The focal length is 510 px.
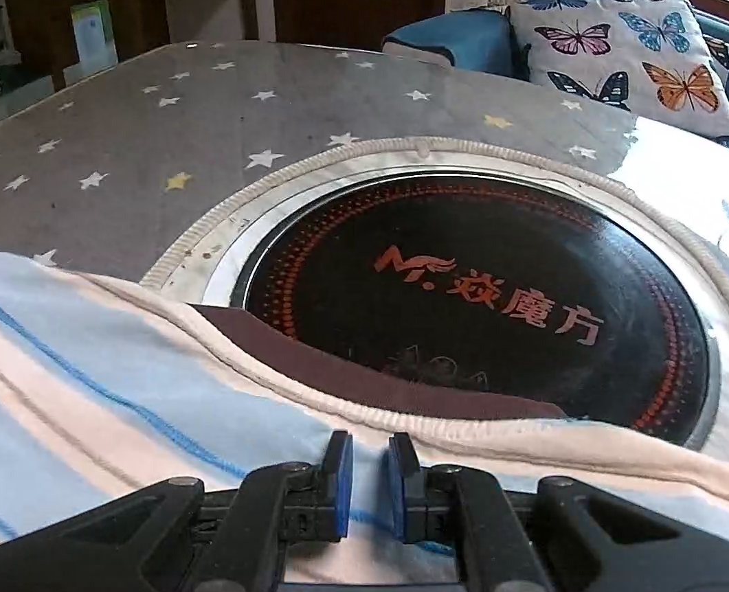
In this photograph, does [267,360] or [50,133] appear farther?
[50,133]

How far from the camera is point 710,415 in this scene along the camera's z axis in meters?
0.17

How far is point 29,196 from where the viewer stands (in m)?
0.32

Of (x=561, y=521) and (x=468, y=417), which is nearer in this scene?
(x=561, y=521)

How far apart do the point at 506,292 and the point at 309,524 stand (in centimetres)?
17.0

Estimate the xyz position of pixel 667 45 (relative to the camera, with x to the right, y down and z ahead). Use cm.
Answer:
(84.6, -71.8, 113.1)

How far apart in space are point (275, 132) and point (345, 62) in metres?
0.20

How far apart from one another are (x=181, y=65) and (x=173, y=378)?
0.51 meters

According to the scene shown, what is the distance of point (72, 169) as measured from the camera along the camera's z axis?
13.59 inches

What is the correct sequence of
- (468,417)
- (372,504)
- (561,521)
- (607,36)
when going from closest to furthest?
(561,521)
(372,504)
(468,417)
(607,36)

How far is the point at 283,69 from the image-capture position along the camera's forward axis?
1.652ft

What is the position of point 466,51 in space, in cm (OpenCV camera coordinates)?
(25.2, -61.4, 116.3)

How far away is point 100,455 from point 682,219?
0.34 meters

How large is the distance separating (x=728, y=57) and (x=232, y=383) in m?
1.74

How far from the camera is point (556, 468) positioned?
13.7 cm

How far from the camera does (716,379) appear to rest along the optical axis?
0.19 m

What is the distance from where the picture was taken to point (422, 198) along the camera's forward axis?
0.974 ft

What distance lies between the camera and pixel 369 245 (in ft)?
0.86

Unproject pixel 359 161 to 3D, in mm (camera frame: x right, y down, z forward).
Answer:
(-3, -89, 332)

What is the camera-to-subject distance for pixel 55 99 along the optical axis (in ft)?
1.65

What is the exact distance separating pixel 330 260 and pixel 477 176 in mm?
126

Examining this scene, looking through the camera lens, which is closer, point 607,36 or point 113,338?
point 113,338

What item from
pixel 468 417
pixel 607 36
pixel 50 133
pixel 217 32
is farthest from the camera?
pixel 217 32
